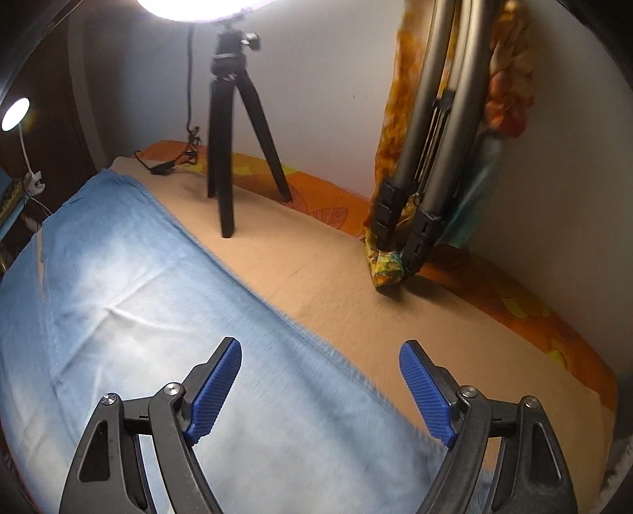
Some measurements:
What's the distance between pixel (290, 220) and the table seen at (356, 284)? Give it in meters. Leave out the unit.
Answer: 0.106
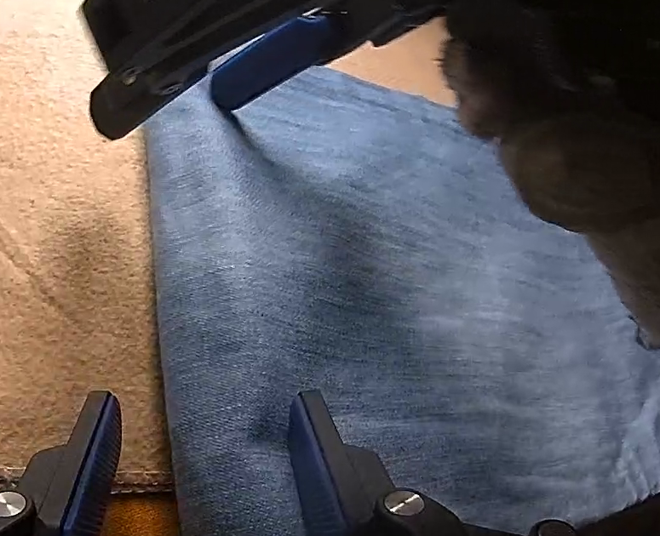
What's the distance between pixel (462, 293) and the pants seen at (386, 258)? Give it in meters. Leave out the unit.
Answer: 0.037
